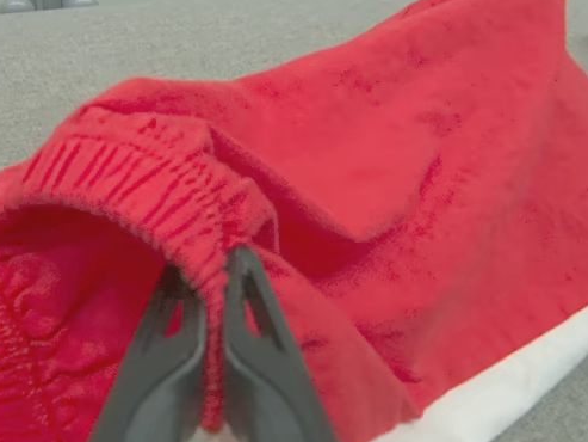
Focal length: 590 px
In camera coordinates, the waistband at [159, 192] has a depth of 9.4 cm.
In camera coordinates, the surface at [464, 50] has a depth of 21.6 cm.
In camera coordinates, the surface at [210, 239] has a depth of 9.6 cm.
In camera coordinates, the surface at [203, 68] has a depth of 29.6 cm.
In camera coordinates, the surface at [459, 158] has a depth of 19.7 cm.
